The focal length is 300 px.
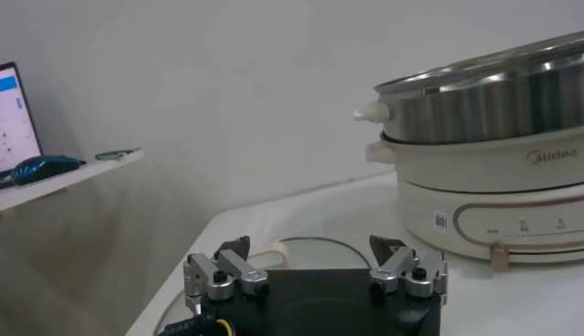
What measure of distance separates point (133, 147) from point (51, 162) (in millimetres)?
251

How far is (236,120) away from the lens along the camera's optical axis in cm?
73.6

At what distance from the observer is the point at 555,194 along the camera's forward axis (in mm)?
281

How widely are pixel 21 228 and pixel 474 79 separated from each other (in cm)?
115.2

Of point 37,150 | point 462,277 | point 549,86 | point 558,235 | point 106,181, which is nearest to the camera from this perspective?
point 549,86

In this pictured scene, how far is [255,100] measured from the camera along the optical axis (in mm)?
720

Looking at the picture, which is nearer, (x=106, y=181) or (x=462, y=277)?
(x=462, y=277)

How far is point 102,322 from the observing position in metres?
0.923

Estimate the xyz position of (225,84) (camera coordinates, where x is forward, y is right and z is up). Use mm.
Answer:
(716, -165, 206)

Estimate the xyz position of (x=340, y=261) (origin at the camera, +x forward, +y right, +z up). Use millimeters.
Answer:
(423, 65, -128)

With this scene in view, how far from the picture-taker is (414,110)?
0.346 metres

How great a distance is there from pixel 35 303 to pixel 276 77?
39.94 inches

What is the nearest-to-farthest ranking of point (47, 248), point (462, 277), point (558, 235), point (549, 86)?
1. point (549, 86)
2. point (558, 235)
3. point (462, 277)
4. point (47, 248)

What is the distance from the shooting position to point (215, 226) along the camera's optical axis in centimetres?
68.2

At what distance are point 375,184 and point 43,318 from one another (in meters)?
1.093

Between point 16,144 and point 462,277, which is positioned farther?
point 16,144

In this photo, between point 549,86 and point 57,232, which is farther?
point 57,232

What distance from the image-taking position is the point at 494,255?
313 mm

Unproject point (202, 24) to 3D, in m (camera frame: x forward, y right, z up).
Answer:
(0.687, -0.214, 0.337)

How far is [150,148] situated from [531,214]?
78.0 cm

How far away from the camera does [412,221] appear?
0.407m

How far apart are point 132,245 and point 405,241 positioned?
0.754 m

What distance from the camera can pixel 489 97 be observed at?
0.281m
